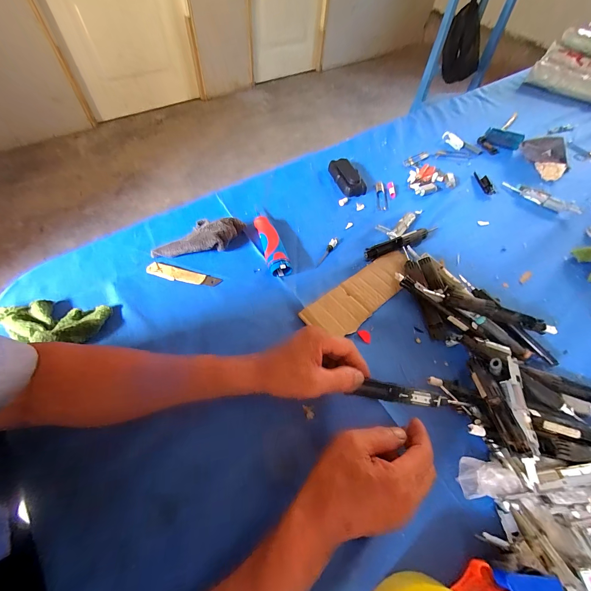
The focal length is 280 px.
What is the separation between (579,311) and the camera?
0.445 metres

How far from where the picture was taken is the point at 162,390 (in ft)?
0.985

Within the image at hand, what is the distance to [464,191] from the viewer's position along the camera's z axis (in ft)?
1.985

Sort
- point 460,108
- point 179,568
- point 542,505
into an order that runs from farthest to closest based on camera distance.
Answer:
point 460,108
point 542,505
point 179,568

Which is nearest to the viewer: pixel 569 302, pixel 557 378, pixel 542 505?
pixel 542 505

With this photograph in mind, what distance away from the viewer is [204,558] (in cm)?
25.6

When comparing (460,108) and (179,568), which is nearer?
(179,568)

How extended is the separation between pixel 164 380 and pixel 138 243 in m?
0.283

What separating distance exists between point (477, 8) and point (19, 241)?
7.853 feet

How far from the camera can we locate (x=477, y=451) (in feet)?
1.055

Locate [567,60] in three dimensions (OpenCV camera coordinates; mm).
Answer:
(889, -770, 919)

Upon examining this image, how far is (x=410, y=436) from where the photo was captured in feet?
0.951

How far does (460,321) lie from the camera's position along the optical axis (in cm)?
39.9

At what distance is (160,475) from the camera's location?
29.5cm

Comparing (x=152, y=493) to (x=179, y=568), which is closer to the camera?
(x=179, y=568)

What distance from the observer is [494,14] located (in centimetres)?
118.4

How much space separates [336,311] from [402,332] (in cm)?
10.0

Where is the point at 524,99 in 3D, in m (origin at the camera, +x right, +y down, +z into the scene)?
(0.723, -0.619, 0.887)

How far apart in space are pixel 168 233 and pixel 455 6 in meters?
1.441

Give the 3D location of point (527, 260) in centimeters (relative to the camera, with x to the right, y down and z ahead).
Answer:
(41.2, -6.2, 49.8)

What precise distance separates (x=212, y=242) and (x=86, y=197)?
4.870ft

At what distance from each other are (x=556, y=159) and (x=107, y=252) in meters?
0.972

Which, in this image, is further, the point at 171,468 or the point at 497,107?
the point at 497,107
